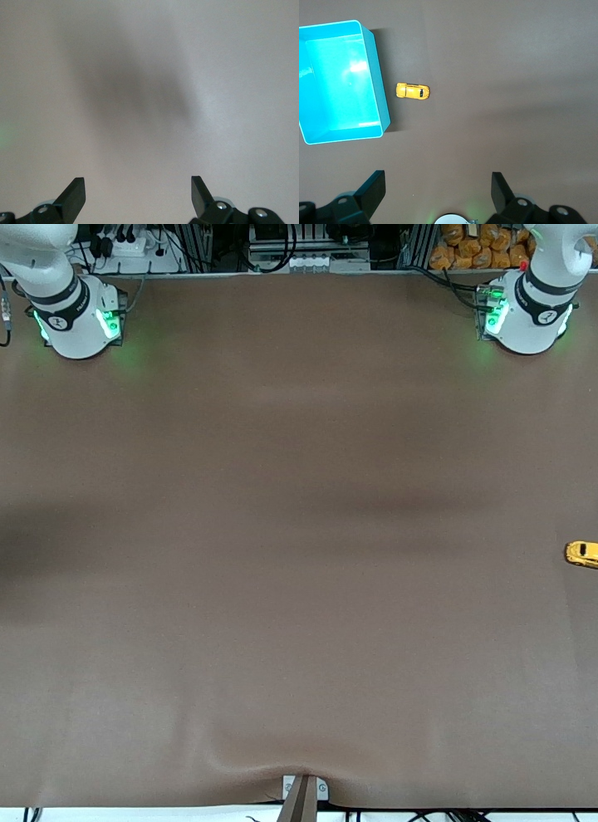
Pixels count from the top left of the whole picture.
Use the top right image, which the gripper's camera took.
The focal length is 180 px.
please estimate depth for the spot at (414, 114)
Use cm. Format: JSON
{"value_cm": 61.8}

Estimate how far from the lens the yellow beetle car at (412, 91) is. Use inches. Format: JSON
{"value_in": 22.3}

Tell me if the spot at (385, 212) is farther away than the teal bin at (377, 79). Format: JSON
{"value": true}

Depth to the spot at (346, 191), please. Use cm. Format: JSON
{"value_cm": 69.5}

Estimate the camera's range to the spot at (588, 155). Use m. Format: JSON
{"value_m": 0.647}

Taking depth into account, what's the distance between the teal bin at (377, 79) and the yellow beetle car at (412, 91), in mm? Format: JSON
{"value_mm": 106}

